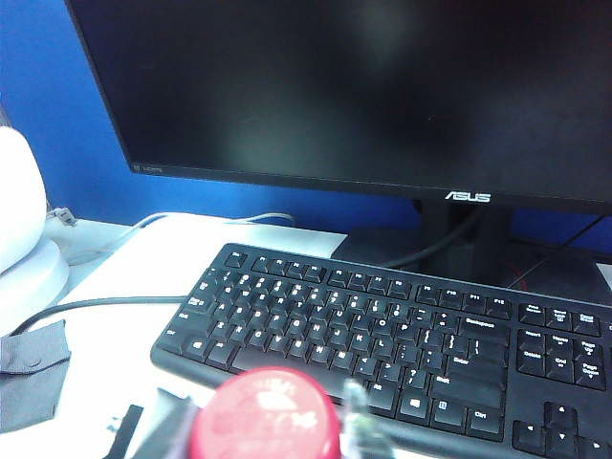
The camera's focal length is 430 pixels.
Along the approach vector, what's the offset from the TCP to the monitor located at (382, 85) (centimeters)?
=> 23.5 cm from the fingertips.
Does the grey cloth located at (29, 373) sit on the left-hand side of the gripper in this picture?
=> yes
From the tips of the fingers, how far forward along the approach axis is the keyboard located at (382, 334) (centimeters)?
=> 19.9 cm.
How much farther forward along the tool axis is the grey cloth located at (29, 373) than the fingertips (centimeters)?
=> Around 19.1 cm to go.
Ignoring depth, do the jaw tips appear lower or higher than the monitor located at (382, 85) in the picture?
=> The jaw tips are lower in the picture.
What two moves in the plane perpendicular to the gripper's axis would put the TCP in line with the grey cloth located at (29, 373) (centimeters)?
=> Go 24.2 cm to the left and 22.6 cm down.
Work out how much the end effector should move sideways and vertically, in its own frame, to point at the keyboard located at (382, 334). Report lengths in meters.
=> To center the keyboard located at (382, 334) on the tool axis, the gripper moves 0.064 m to the right and 0.180 m down.
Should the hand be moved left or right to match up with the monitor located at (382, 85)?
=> Right, no doubt.
